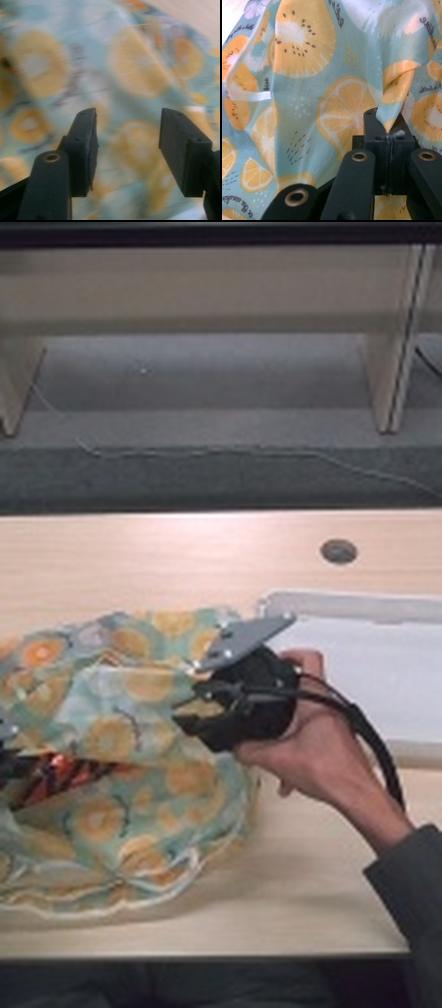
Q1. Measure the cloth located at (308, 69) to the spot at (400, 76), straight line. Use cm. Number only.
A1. 5.7

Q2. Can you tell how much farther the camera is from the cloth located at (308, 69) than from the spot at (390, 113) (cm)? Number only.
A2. 3.3

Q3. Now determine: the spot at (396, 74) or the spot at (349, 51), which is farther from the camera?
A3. spot at (349, 51)

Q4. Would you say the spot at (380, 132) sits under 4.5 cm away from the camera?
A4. no

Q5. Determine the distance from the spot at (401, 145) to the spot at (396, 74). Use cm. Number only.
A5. 3.4

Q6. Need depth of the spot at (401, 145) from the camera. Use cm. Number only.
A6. 7.7

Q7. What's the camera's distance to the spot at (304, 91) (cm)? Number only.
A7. 13.2

